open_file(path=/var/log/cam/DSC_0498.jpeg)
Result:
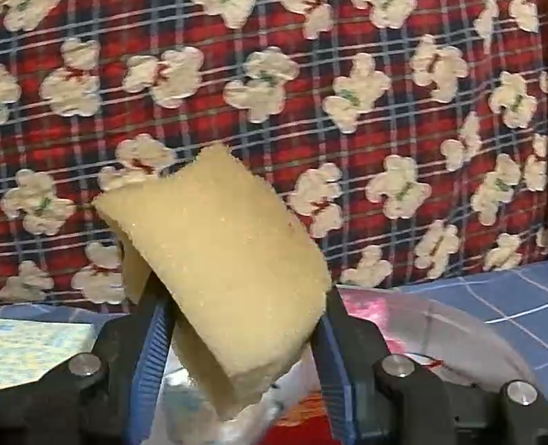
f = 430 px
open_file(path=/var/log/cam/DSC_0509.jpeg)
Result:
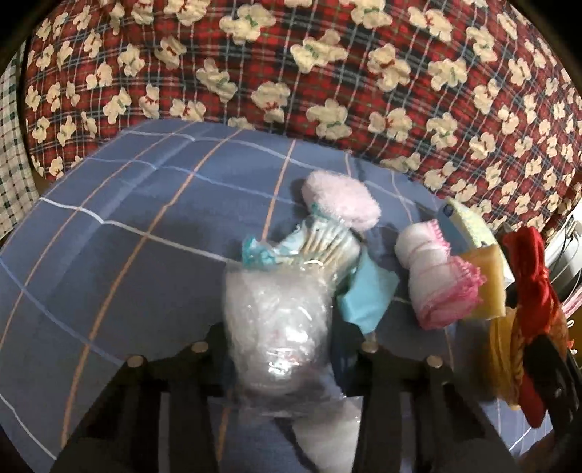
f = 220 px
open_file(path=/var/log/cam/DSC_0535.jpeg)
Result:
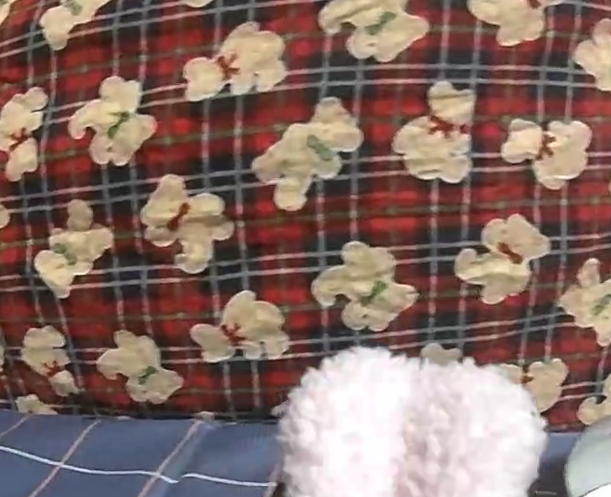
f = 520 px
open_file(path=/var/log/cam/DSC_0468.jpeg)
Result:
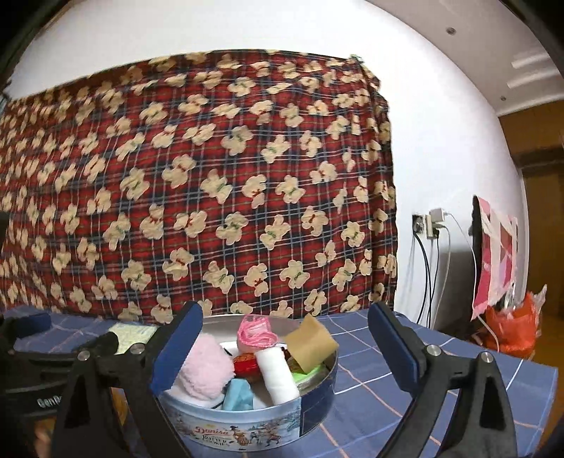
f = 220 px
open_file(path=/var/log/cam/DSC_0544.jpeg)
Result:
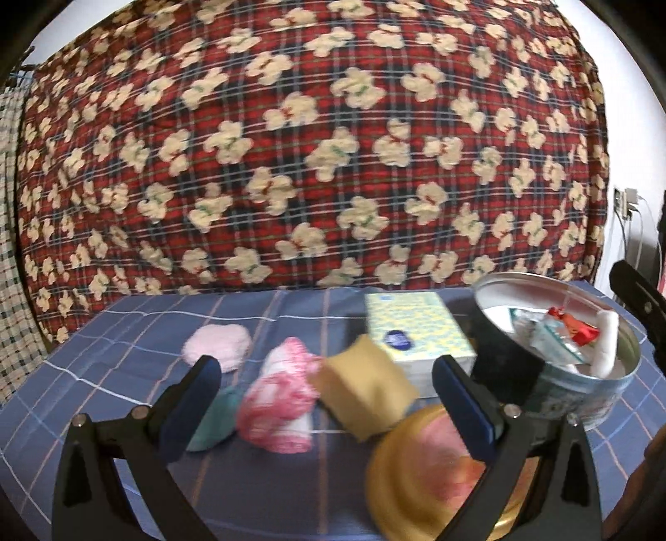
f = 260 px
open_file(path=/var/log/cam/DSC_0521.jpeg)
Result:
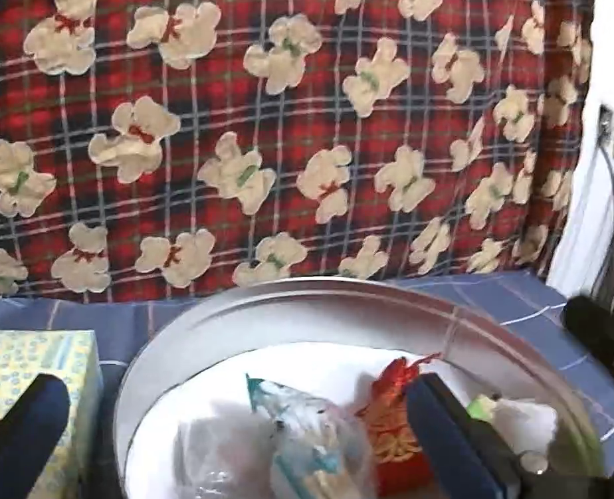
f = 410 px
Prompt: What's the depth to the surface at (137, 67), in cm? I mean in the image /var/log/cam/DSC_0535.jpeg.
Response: around 37.7 cm

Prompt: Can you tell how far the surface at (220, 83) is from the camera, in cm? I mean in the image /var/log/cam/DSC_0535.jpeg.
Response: around 37.1 cm

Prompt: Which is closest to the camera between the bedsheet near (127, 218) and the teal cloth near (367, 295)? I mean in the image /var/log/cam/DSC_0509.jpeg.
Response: the teal cloth

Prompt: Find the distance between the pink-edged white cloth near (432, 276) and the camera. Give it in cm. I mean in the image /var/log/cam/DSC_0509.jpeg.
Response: around 13.9 cm

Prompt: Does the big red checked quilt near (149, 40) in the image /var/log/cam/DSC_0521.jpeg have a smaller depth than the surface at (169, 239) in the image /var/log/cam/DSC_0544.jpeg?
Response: yes

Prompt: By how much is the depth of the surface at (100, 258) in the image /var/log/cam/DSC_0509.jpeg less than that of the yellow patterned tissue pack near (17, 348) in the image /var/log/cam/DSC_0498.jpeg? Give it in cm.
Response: 12.6 cm

